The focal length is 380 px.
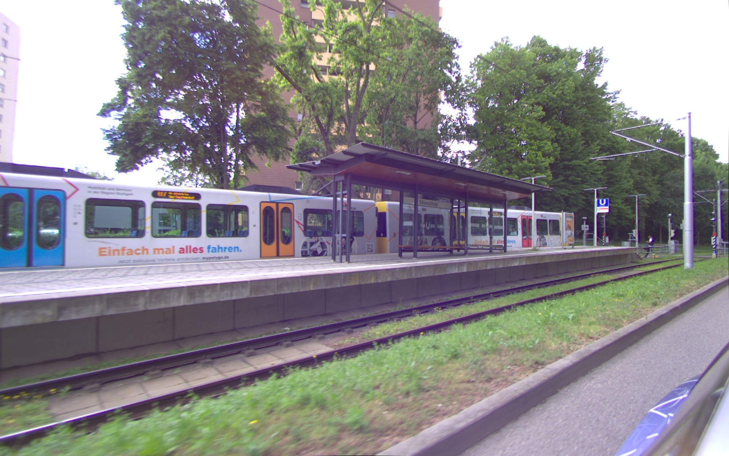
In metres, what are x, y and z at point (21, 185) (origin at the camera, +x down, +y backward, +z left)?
(-0.99, -10.01, 8.99)

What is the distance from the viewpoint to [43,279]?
26.5ft

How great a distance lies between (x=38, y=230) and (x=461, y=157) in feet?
92.0

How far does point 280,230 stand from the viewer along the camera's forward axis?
16641 mm

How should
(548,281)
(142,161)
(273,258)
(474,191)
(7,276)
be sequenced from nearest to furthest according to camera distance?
(7,276), (273,258), (548,281), (474,191), (142,161)

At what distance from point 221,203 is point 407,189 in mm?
6945

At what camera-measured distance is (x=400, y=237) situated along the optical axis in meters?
18.7

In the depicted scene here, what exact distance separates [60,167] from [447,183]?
42.4ft

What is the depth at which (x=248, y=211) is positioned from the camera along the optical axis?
13870mm

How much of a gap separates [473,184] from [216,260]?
10212mm

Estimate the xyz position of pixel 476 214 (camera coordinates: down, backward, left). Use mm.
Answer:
(-525, -22312, -6934)

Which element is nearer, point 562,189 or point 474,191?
point 474,191

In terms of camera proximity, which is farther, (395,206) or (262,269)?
(395,206)

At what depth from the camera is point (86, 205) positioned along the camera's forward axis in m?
12.9

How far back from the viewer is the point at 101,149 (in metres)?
17.7

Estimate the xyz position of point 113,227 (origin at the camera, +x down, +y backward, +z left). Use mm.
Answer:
(121, -11260, 7347)

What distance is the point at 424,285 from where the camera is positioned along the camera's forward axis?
12162 millimetres

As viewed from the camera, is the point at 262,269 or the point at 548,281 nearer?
the point at 262,269

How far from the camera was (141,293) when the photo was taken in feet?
20.4

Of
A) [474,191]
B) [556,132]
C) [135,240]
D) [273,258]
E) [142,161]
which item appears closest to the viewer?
[135,240]

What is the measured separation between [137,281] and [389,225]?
12523 mm

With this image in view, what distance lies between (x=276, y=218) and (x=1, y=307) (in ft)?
31.8

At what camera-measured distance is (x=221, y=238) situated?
13.3 metres
